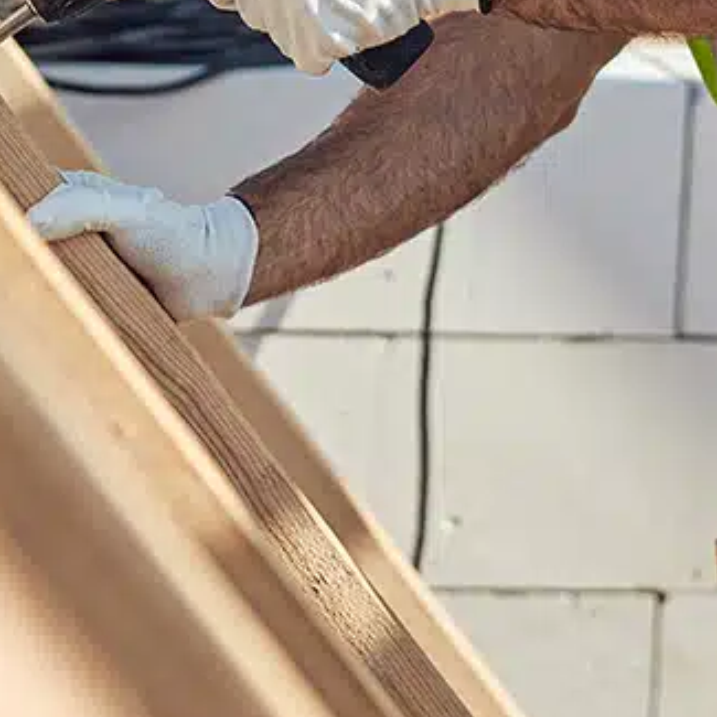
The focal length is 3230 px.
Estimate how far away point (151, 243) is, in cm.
204.6
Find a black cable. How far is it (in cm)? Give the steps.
Pixel: (426, 400)
Opposite edges: (418, 568), (440, 223)
Size in pixels = sqrt((440 - 418)^2 + (568 - 223)^2) = 346 px
Real size ≈ 32.5 cm
Distance from the camera = focal length * real size / size in pixels = 3230 * 32.5 / 346 = 303.4 cm
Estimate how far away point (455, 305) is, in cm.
302.5
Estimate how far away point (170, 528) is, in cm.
116.2
